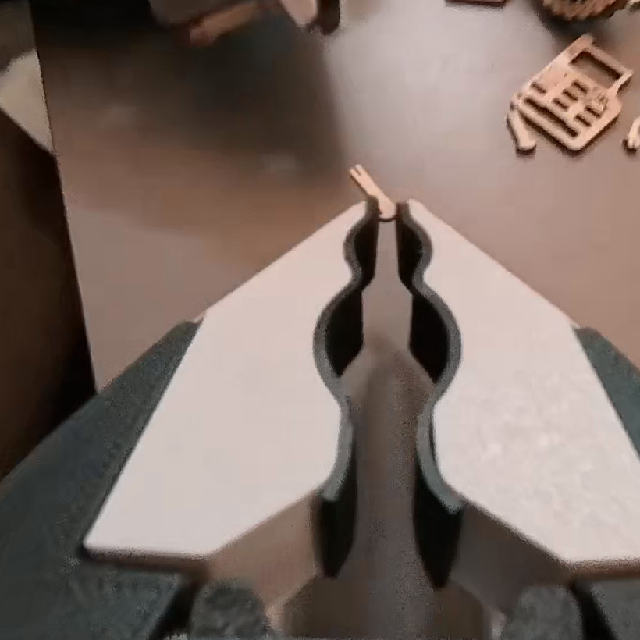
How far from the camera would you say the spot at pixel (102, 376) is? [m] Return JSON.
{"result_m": 0.189}
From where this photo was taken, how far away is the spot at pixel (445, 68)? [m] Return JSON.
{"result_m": 0.200}
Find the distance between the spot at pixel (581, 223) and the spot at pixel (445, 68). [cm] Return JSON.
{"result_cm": 7.1}
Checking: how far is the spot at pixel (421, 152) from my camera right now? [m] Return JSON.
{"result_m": 0.192}
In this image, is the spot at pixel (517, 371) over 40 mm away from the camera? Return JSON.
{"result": true}
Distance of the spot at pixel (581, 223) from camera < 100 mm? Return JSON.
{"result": false}
